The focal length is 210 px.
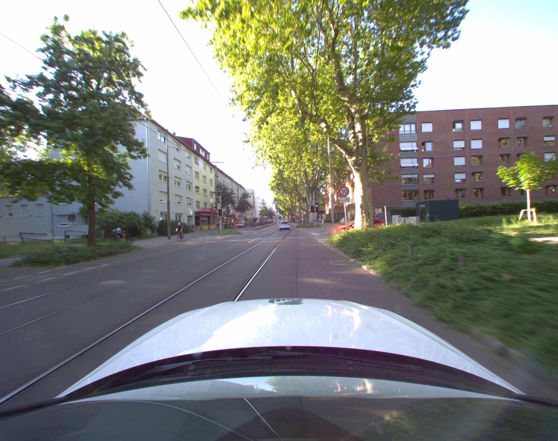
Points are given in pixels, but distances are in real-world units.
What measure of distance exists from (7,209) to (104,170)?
28.5 meters

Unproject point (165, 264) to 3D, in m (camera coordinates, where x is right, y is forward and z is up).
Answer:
(-4.55, 8.11, -1.73)

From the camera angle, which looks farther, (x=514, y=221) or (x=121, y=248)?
(x=514, y=221)

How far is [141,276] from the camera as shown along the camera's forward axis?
629cm

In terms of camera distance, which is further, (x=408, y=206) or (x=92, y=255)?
(x=408, y=206)

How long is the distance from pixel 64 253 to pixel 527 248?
56.9 ft

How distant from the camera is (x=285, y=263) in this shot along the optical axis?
7.61 m

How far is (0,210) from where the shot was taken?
26334 mm

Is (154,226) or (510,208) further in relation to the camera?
(510,208)

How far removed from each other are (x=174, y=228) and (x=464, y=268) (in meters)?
30.7

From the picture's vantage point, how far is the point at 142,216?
85.8 ft

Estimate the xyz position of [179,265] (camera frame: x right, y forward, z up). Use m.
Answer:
(-3.88, 7.83, -1.73)

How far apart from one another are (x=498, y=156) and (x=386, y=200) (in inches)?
874

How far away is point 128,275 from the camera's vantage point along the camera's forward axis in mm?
6506

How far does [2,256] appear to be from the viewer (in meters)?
11.5

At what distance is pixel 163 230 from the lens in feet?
85.4

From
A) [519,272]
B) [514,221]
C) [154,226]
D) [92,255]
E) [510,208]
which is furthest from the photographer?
[510,208]

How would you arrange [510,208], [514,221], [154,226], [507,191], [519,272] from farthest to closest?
[507,191] > [510,208] > [154,226] > [514,221] > [519,272]

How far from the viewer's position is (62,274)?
7.48m

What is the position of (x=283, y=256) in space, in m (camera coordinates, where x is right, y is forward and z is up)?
(0.04, 8.81, -1.56)

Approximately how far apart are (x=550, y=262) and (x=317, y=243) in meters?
10.8

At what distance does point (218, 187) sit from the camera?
45.5 m

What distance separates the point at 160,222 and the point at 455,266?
29.2 meters
